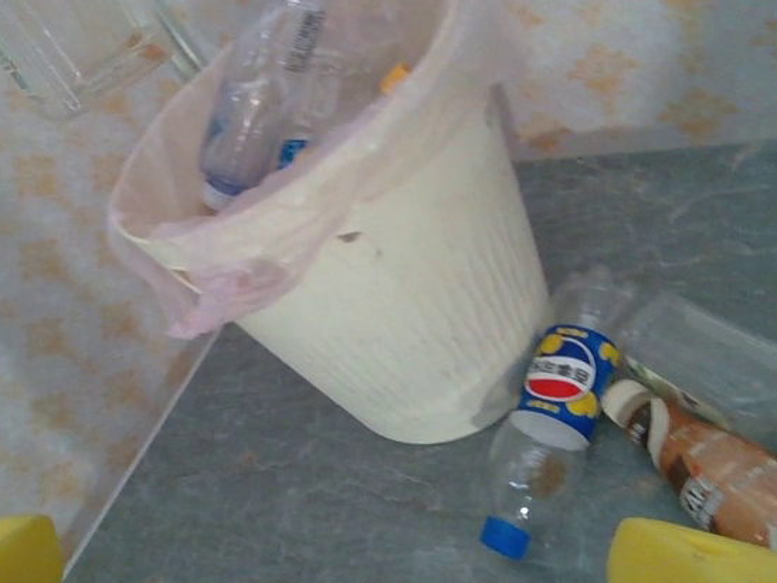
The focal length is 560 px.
Input: Poking the brown-and-orange labelled bottle at pixel 726,477 so it moves toward the image's vertical centre line: left or right side?
Output: right
Input: If a laser pointer held at the brown-and-orange labelled bottle at pixel 726,477 put its dot on the blue-capped bottle at pixel 540,444, in which direction across the image was it shining, left or right?
Output: left
